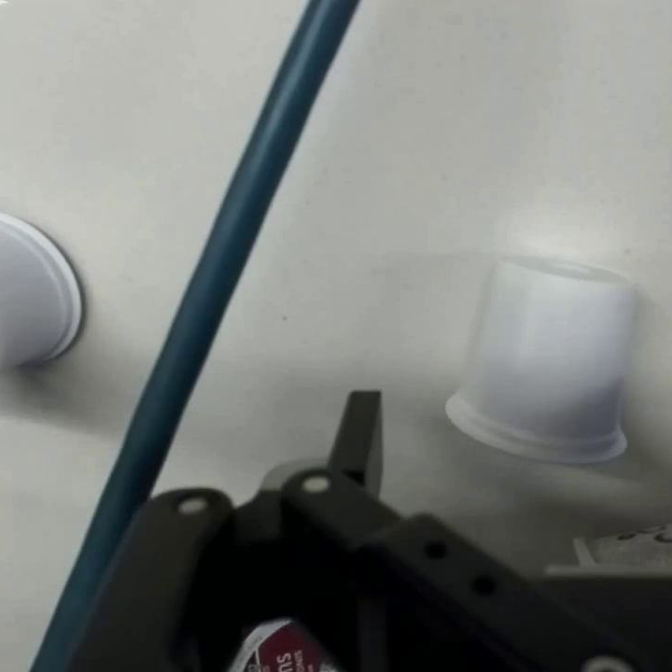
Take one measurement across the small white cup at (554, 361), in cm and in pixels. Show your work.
Physical size ~ 4.3 cm
Endpoints: (467, 349), (629, 372)
Size in the image = sqrt((629 - 467)**2 + (372 - 349)**2) = 164 px
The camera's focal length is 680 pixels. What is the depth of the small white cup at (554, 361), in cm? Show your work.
Depth = focal length * physical size / size in the image = 680 * 4.3 / 164 = 17.8 cm
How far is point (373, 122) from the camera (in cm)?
18.5
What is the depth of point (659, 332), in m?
0.20
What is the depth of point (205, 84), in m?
0.18
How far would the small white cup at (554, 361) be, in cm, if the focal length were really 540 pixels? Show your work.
Depth = focal length * physical size / size in the image = 540 * 4.3 / 164 = 14.2 cm
